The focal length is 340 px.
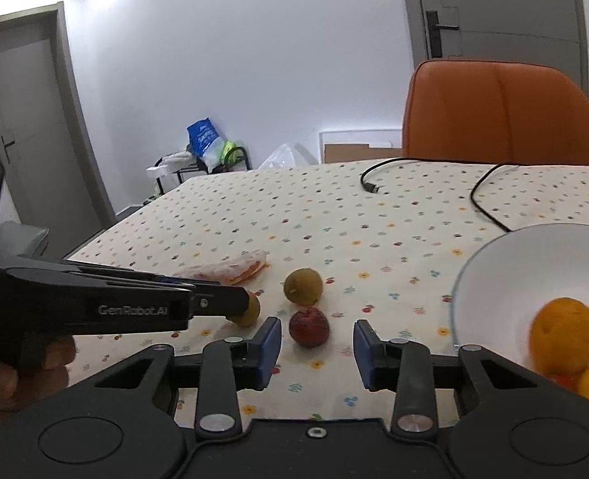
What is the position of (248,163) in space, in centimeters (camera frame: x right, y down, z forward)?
(-28.4, -46.5, 201.7)

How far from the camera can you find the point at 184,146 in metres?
2.152

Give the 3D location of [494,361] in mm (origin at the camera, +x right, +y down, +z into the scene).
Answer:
(52, 32, 73)

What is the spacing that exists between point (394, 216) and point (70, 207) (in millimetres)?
2770

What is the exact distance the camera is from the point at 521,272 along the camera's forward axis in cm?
18.7

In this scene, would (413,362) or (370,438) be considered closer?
(370,438)

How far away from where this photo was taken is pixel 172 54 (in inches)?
71.95

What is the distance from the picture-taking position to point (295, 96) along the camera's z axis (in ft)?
5.582

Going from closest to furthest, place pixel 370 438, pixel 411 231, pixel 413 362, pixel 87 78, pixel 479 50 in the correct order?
pixel 370 438, pixel 413 362, pixel 411 231, pixel 479 50, pixel 87 78

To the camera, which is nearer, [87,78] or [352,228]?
[352,228]

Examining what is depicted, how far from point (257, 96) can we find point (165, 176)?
850 mm

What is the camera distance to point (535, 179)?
0.345m

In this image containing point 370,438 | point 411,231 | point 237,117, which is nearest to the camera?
point 370,438

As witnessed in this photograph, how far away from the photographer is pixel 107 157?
248.2 cm

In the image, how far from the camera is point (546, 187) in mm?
326

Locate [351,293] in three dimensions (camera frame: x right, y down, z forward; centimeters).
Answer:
(4.1, 3.9, 23.8)

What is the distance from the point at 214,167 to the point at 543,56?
6.059ft

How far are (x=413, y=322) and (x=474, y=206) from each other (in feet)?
0.605

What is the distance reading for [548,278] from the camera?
18.3cm

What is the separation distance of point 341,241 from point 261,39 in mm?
1696

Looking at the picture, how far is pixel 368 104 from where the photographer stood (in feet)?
5.173

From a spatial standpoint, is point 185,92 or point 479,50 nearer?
point 479,50

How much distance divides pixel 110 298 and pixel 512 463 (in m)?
0.139
